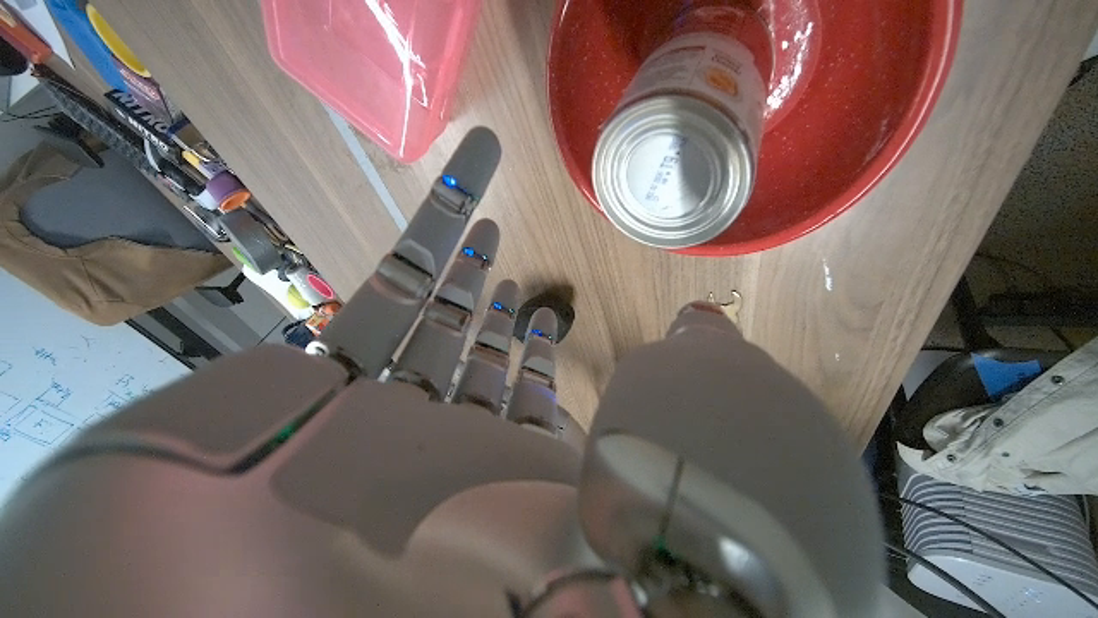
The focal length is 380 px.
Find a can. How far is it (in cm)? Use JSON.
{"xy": [676, 148], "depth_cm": 14.4}
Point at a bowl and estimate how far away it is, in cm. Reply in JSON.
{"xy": [863, 50], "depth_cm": 17.1}
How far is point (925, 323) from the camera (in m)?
0.263
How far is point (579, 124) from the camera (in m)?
0.220
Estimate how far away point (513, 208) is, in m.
0.345
